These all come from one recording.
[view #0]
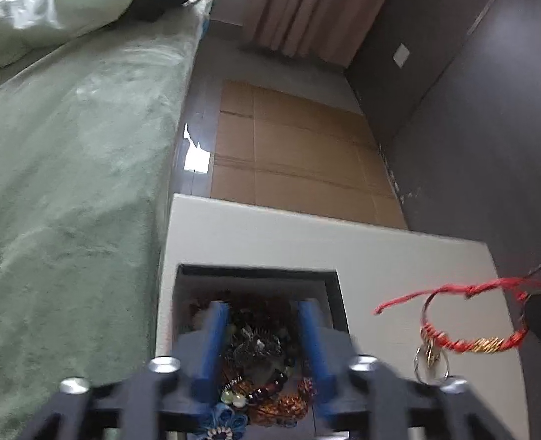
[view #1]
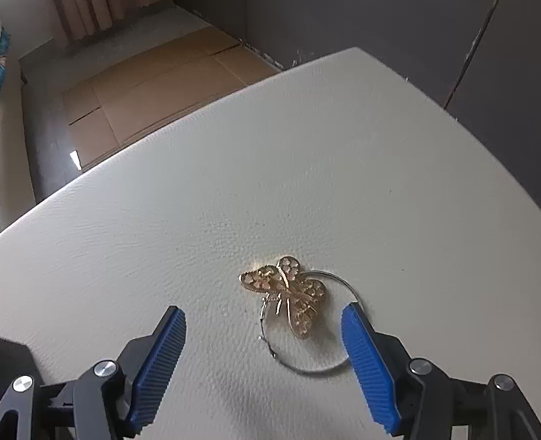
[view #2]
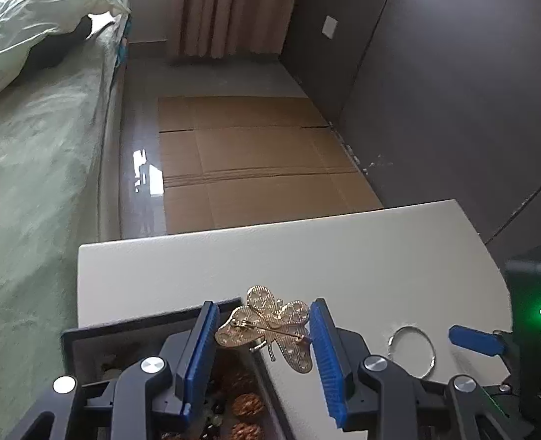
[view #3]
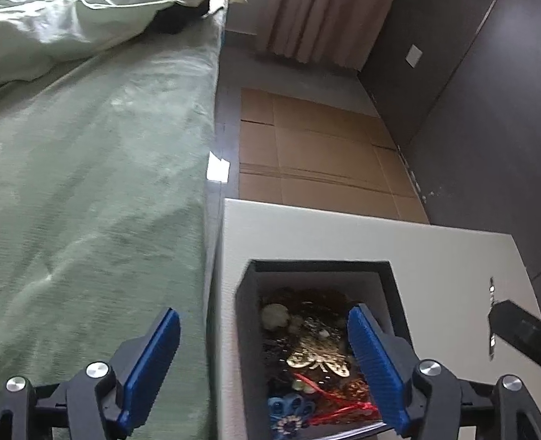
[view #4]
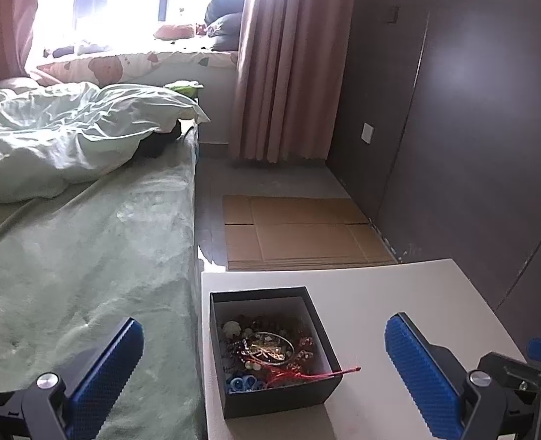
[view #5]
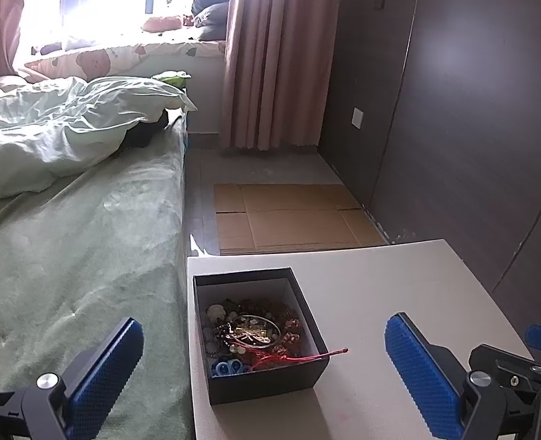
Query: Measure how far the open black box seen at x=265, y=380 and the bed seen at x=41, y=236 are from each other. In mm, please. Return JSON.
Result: {"estimate_mm": 407}
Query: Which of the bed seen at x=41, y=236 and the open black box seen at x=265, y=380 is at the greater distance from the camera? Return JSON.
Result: {"estimate": "bed"}
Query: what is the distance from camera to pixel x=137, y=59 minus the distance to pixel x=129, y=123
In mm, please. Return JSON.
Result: {"estimate_mm": 758}
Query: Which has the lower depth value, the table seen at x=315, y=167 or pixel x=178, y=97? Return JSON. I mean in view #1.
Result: {"estimate": "table seen at x=315, y=167"}
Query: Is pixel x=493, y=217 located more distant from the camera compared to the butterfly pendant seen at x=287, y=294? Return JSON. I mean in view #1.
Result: {"estimate": true}
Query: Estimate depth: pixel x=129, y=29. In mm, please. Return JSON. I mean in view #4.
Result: {"estimate_mm": 1923}
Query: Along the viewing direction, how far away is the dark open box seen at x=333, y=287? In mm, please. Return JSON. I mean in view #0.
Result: {"estimate_mm": 196}
